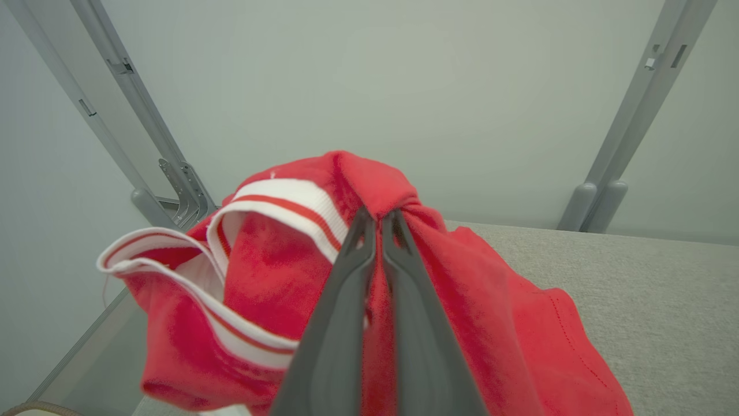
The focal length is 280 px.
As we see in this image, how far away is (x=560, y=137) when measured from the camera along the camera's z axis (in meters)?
0.514

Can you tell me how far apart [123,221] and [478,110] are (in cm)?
81.2

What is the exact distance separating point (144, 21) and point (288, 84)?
0.322 meters

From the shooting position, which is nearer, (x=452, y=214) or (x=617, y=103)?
(x=617, y=103)

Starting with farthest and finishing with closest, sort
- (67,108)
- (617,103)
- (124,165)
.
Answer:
(124,165) > (67,108) > (617,103)

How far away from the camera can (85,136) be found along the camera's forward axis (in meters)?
0.551

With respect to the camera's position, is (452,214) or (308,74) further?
(452,214)

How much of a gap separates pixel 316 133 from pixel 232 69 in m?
0.213

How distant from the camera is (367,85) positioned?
536 millimetres

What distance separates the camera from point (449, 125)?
0.547 meters

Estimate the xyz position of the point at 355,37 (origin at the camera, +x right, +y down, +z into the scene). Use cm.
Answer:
(-2.3, -28.2, 48.8)

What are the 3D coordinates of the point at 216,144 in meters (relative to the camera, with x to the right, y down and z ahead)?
(-0.389, -0.139, 0.711)

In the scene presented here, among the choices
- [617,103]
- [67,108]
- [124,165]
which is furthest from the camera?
[124,165]

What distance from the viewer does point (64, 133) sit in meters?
0.516

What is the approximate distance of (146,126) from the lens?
2.181ft

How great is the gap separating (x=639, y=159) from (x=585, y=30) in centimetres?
27.9

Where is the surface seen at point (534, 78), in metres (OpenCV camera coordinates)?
(0.278, -0.201, 0.464)

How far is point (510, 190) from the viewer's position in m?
0.607

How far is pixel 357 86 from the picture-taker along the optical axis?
1.778 ft

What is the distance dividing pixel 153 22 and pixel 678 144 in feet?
3.373

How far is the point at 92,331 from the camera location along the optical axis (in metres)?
0.594

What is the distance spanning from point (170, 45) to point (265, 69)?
0.215 metres

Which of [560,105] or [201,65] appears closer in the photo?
[560,105]
